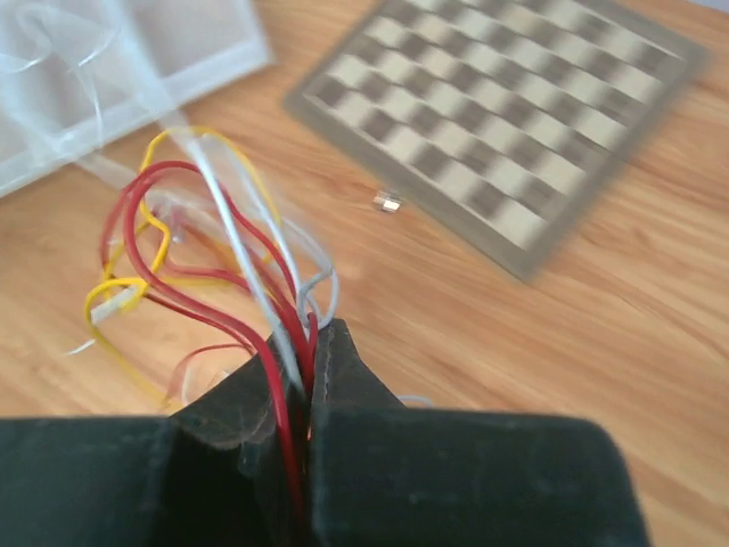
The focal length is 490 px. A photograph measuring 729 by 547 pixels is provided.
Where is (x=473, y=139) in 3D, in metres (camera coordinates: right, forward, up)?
(0.099, 0.456, 0.123)

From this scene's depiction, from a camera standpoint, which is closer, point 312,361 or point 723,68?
point 312,361

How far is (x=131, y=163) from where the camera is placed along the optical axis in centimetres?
49.4

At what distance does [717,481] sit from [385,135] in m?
0.388

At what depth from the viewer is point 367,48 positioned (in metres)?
0.491

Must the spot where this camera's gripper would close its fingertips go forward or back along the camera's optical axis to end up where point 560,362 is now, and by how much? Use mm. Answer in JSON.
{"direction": "forward", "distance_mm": 273}

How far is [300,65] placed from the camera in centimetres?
51.9

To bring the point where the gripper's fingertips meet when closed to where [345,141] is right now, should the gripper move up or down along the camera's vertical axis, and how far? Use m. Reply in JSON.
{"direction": "up", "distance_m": 0.142}

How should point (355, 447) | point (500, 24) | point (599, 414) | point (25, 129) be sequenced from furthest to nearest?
point (500, 24) → point (25, 129) → point (599, 414) → point (355, 447)

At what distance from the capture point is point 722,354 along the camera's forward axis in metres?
0.418

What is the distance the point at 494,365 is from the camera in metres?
0.423

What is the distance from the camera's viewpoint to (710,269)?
0.439 meters

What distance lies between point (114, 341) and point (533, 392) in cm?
37.6

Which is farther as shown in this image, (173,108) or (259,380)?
(173,108)

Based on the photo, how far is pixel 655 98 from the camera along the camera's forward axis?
0.460m

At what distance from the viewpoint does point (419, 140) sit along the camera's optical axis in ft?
1.507

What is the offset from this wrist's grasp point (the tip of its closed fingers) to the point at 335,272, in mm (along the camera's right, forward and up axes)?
(-10, 299, 18)

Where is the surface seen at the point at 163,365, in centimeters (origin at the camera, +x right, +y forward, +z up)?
(-18.4, 43.3, -8.4)

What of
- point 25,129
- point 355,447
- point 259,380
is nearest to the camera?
point 355,447

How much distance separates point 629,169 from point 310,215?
0.981 ft

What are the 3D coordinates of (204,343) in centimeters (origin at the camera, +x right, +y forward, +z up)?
(-14.7, 43.7, -6.4)

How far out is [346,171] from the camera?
0.480 meters

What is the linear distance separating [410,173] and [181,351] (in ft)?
0.869

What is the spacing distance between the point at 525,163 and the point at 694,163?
15.8 cm

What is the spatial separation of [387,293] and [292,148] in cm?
17.8

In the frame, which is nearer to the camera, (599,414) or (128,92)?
(599,414)

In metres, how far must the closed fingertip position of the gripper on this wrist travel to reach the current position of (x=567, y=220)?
0.346
